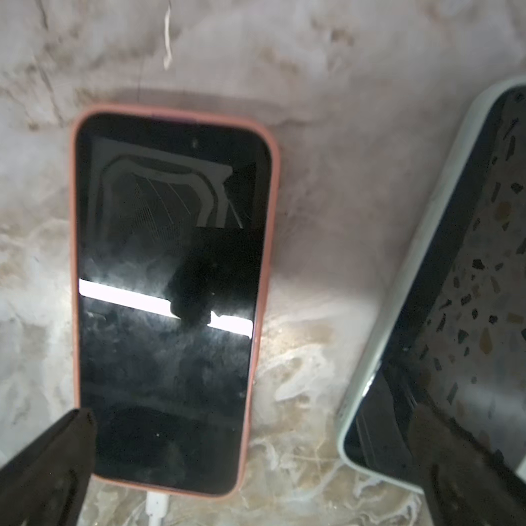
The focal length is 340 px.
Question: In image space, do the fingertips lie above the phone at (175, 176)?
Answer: No.

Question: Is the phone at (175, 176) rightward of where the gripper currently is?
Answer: No.

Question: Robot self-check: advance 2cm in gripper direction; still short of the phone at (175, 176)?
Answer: Yes.

